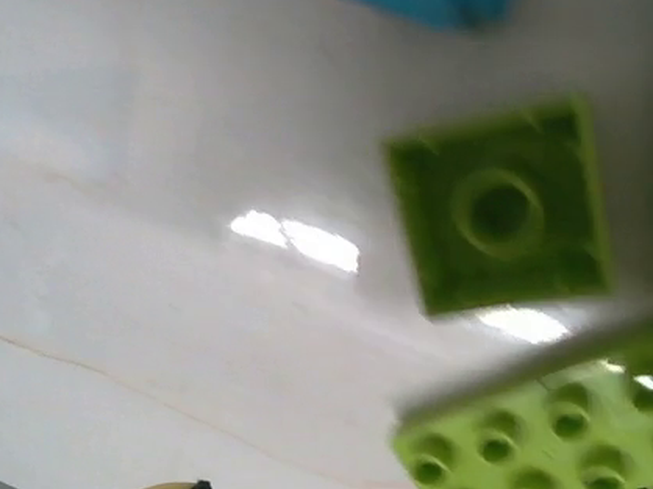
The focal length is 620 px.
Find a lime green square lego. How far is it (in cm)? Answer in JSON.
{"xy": [500, 200], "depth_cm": 10.2}
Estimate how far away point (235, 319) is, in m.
0.14
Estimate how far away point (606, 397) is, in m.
0.12
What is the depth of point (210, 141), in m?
0.13
